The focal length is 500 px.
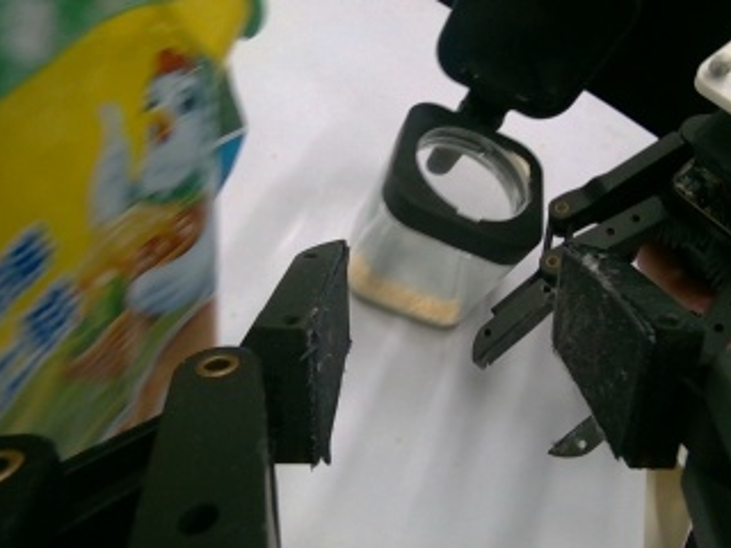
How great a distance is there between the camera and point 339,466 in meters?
0.217

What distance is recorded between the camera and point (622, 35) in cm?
20.6

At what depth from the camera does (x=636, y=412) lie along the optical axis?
7.2cm

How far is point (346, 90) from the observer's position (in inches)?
13.96

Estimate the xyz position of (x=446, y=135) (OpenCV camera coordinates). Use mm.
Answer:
(40, -67, 237)

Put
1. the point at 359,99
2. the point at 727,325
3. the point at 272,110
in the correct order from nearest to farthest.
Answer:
the point at 727,325 < the point at 272,110 < the point at 359,99

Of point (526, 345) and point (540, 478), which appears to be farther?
point (526, 345)

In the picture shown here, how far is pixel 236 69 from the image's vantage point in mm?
330

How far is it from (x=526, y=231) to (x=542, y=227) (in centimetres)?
1.1

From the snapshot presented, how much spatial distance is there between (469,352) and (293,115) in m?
0.187

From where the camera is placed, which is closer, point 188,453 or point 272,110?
point 188,453

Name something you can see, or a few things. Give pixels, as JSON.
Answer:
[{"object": "small clear container", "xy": [432, 256]}, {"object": "pouch", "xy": [55, 218]}]

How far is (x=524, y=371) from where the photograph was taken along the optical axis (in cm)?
27.5

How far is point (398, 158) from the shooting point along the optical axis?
21.5 cm

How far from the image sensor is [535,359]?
0.281 m

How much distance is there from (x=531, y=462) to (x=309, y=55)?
1.002 ft

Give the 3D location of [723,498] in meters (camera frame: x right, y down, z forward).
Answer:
(0.047, 0.029, 0.061)
